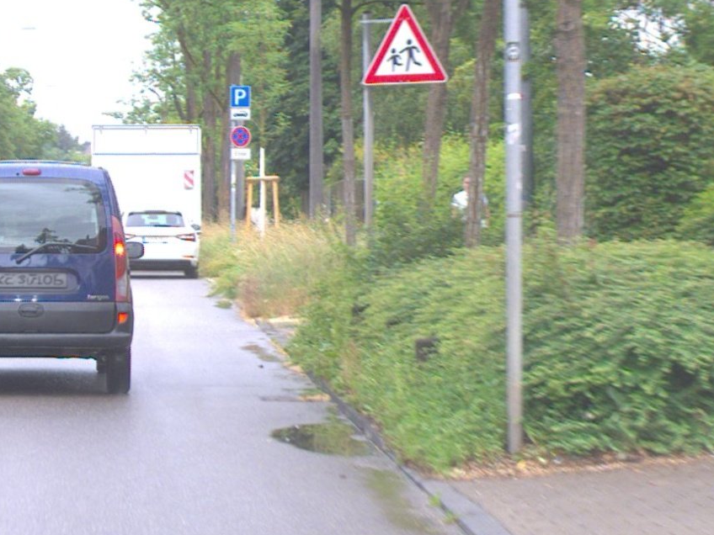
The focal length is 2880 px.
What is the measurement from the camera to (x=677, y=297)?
629 inches

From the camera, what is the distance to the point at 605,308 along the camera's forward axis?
16.1 m

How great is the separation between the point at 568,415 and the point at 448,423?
86 cm

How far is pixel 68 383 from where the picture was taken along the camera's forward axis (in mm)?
23503

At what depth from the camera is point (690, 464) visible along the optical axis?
49.8 ft

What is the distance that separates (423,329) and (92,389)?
9.83 feet

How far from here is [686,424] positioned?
15625 millimetres

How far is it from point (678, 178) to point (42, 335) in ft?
46.5

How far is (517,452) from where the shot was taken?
15.7 meters

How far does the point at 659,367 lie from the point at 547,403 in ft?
2.16

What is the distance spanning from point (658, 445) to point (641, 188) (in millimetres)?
18934

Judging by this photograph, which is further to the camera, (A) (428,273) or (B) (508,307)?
(A) (428,273)

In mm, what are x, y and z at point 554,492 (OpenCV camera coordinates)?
(990, 1124, 14564)

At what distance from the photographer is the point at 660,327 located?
15.8 m

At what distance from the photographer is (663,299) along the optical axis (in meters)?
16.2

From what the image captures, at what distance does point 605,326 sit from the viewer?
52.6 ft

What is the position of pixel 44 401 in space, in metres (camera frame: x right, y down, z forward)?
(-2.32, 0.99, 21.38)

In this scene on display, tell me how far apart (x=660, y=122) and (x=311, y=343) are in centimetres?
729

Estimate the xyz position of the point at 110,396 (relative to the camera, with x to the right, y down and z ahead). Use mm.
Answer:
(-1866, 970, 21790)
